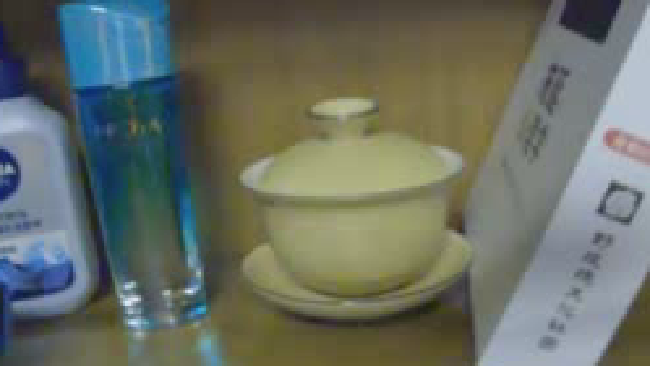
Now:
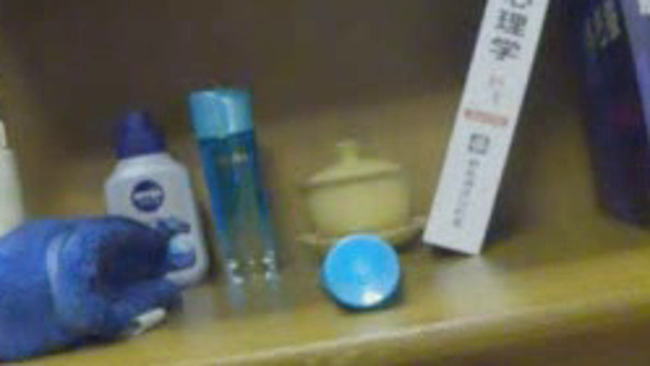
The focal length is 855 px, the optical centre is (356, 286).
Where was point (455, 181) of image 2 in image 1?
[561, 268]
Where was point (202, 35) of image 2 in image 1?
out of view
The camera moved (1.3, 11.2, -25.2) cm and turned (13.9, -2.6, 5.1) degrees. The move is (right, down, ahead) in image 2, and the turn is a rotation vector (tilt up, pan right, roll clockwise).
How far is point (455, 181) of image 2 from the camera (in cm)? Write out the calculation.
In image 1: (561, 268)
Lens distortion: too large to triangulate
Depth ≈ 47.6 cm
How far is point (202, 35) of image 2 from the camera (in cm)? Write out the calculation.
In image 1: out of view, so can't triangulate
Depth ≈ 62.7 cm
